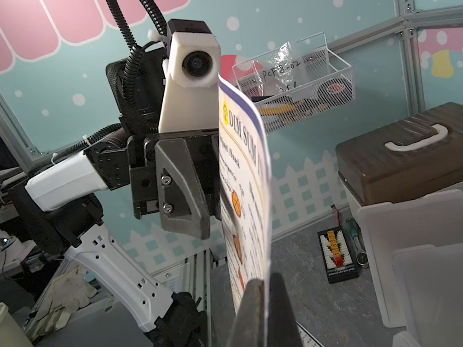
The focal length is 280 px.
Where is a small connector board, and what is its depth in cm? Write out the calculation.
Pixel: (337, 251)
Edges: (331, 228), (344, 280)
Size in pixels = √((344 − 331)² + (280 − 228)²) = 54 px
Actual size ≈ 13.3 cm
Distance = focal length × actual size / size in pixels = 280 × 13.3 / 54 = 69.0 cm
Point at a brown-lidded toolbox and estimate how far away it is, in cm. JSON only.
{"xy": [443, 149], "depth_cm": 56.9}
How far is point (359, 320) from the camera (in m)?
0.543
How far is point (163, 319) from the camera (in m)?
0.502
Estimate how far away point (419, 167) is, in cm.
57.2
